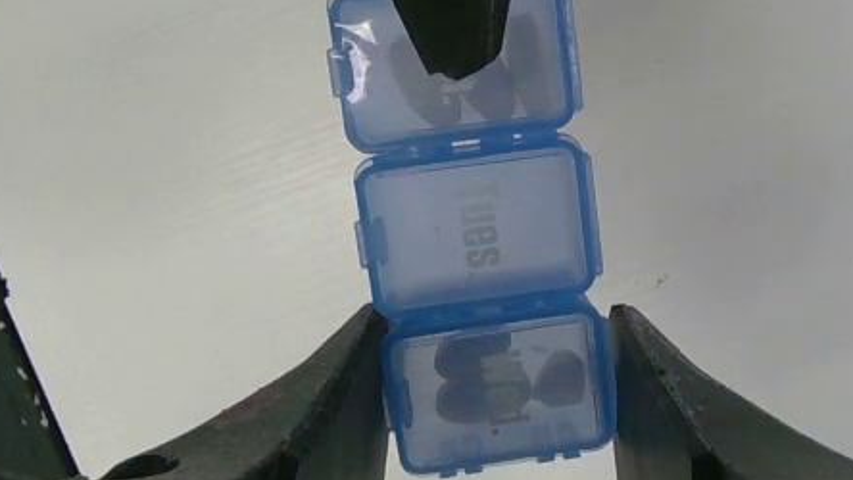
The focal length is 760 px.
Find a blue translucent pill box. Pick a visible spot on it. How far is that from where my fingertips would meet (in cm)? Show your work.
Where the fingertips would meet: pixel (507, 320), depth ≈ 14.9 cm
Blue translucent pill box: pixel (477, 229), depth ≈ 12.4 cm
Ahead = object depth - fingertip depth = 12.4 - 14.9 = -2.5 cm
Right of the fingertips ≈ -0.4 cm
Down from the fingertips ≈ -1.8 cm
Total distance = √(ahead² + right² + down²) = √((-2.5)² + (-0.4)² + (-1.8)²) = 3.1 cm
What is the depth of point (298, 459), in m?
0.076
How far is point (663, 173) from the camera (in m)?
0.302
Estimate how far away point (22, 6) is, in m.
0.308
